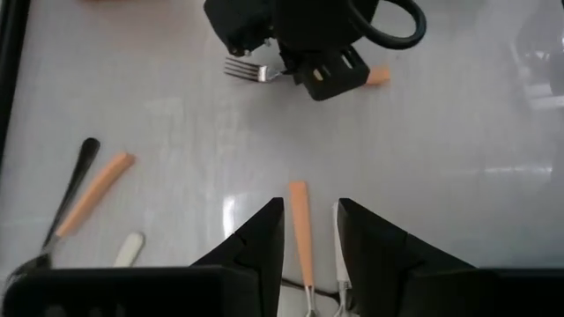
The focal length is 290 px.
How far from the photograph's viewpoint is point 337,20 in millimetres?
170

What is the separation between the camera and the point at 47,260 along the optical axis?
314mm

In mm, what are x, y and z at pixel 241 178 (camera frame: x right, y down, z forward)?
(-50, 20, 337)

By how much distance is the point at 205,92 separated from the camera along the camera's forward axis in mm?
367

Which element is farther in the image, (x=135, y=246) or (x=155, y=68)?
(x=155, y=68)

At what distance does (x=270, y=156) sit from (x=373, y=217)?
10.31 inches

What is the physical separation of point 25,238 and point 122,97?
196mm

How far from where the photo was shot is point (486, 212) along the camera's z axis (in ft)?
1.062

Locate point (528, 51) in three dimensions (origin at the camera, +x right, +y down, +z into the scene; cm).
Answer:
(32.6, -14.7, 37.7)

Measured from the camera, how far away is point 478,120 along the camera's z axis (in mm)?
353

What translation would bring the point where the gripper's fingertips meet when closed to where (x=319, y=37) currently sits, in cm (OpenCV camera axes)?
(1.2, -9.8, 7.1)

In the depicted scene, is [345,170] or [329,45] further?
[345,170]

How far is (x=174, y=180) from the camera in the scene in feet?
1.106

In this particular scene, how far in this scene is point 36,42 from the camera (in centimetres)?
38.7

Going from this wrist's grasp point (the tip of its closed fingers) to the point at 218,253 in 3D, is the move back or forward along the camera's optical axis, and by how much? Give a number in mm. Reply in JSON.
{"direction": "back", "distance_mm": 44}

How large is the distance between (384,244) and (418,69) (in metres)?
0.368

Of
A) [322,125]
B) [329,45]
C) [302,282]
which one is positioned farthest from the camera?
[322,125]

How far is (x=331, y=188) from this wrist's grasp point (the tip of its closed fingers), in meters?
0.228

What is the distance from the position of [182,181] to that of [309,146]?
157 millimetres

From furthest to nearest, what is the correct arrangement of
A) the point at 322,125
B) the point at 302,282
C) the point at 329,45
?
the point at 322,125, the point at 302,282, the point at 329,45

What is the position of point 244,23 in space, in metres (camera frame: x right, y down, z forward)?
(-0.033, -0.115, 0.236)

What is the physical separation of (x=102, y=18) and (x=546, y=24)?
0.616 meters

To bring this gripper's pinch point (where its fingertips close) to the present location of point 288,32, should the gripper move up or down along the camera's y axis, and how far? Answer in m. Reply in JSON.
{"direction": "up", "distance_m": 0.103}

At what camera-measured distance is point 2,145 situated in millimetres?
347

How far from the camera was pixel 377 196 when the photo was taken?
0.330 m

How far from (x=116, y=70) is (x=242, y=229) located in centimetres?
39.3
